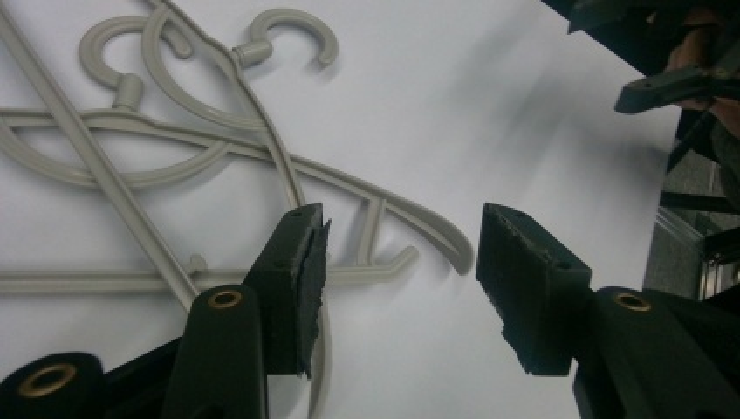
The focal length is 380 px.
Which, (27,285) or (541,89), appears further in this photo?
(541,89)

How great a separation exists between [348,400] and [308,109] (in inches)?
7.65

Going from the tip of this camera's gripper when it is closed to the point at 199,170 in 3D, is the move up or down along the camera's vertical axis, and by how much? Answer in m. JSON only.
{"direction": "up", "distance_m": 0.031}

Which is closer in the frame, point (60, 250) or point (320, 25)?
point (60, 250)

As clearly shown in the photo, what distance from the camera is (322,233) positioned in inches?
3.93

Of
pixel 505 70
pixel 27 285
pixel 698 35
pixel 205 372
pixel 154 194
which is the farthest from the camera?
pixel 505 70

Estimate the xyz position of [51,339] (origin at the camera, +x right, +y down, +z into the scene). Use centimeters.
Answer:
(-15.2, 6.2, 18.0)

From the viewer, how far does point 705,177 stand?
4.677 feet

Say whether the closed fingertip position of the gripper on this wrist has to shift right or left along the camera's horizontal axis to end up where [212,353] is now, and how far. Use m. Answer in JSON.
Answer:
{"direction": "left", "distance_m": 0.033}

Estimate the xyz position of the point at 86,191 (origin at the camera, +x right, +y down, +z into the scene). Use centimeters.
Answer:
(-15.8, -1.0, 20.9)

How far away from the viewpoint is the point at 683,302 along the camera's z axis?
426mm

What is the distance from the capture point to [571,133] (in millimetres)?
353

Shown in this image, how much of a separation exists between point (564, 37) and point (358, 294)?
0.371m

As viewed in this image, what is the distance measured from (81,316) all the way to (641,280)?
0.383 meters

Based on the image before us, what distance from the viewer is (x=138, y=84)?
9.34 inches

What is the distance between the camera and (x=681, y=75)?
0.711ft

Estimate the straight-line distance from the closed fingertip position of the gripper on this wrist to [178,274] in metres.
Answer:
0.136

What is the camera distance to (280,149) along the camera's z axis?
0.782 feet

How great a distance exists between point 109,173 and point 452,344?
222 millimetres

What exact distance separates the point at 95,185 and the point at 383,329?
0.180 m

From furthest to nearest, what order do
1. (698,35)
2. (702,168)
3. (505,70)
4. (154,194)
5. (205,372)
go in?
(702,168), (505,70), (698,35), (154,194), (205,372)

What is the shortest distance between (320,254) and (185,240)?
0.152 meters

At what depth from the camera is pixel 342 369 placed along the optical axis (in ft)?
0.698

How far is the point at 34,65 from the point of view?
0.687ft

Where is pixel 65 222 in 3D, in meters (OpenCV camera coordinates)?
(-0.162, 0.007, 0.200)

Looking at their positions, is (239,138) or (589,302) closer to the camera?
(589,302)

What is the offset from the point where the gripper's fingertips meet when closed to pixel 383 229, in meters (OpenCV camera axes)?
(-0.001, 0.006, 0.141)
